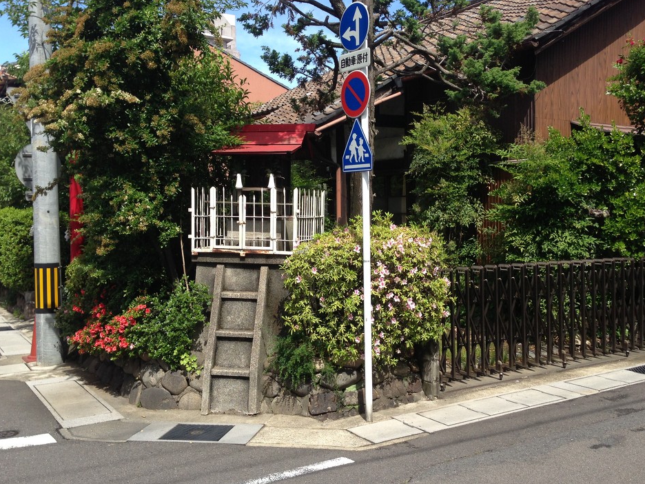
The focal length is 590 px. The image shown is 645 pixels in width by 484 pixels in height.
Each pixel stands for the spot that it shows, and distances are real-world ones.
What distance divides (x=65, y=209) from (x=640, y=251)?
1114 centimetres

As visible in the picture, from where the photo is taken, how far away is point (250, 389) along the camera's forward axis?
682 centimetres

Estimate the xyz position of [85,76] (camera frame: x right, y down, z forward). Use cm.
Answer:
(-291, -203, 719)

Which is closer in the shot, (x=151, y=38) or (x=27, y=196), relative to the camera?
(x=151, y=38)

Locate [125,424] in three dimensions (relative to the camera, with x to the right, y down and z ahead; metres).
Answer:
(-2.26, 2.08, 6.76)

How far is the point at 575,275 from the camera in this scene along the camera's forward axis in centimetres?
897

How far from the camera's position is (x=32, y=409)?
7.51m

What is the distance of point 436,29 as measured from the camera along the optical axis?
44.6ft

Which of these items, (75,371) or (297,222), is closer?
(297,222)

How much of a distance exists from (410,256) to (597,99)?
8281mm

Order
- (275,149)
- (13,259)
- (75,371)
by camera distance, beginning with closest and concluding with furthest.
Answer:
(275,149), (75,371), (13,259)

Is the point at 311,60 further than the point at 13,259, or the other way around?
the point at 13,259

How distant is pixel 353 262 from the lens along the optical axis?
661cm

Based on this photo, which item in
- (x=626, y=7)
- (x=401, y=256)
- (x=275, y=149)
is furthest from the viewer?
(x=626, y=7)

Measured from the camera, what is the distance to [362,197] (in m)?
6.46

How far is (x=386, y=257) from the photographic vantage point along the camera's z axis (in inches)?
263

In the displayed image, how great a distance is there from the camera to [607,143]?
382 inches

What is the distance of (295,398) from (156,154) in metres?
3.59

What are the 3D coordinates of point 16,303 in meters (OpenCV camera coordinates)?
(-8.70, 1.73, 16.80)

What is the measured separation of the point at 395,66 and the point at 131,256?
17.0 feet

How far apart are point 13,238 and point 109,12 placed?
32.9 ft

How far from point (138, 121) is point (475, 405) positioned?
17.9 feet

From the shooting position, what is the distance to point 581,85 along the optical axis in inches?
481
